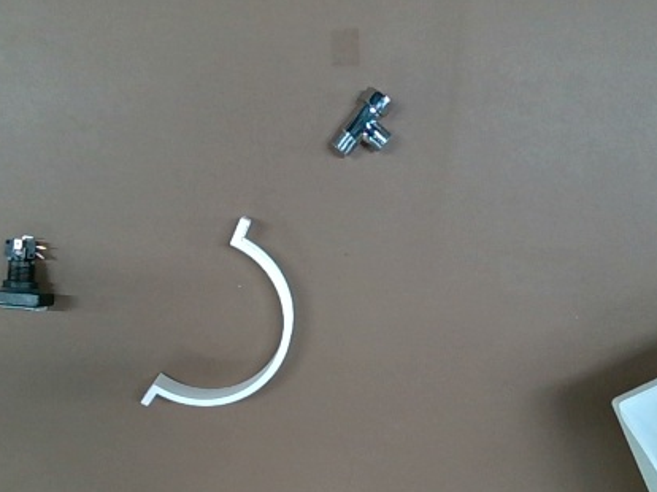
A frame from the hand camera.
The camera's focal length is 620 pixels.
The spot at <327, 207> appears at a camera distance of 0.547 m.
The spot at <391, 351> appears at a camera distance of 0.564 m.
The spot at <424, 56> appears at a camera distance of 0.534 m.
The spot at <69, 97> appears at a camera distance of 0.533 m.
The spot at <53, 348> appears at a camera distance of 0.558 m.
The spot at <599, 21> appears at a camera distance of 0.533 m.
